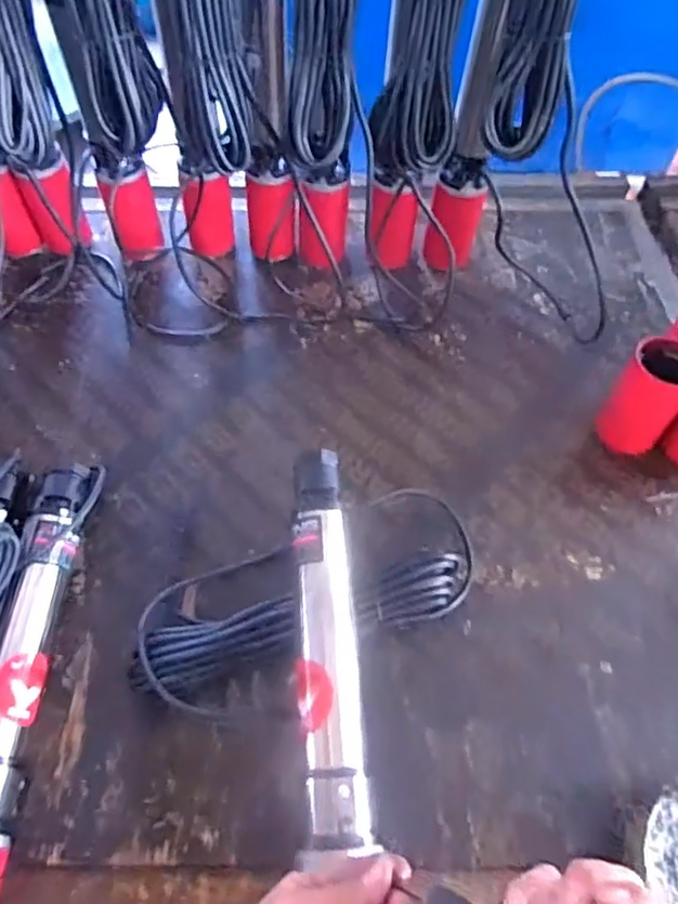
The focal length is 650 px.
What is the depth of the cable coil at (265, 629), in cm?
70.9
